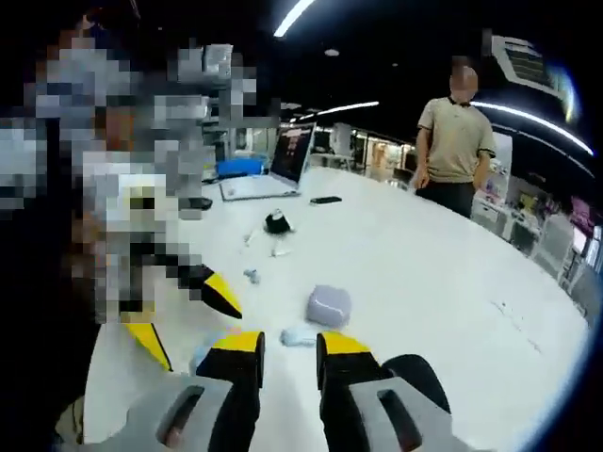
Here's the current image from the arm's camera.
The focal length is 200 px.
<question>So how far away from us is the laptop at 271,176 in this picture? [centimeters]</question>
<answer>88.7</answer>
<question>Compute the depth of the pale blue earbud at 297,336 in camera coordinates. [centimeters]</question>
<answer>18.3</answer>
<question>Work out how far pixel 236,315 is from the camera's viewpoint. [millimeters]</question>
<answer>170</answer>
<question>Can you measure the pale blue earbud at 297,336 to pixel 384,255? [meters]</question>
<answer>0.234</answer>
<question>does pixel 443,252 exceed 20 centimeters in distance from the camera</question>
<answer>yes</answer>
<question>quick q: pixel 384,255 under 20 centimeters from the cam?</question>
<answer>no</answer>
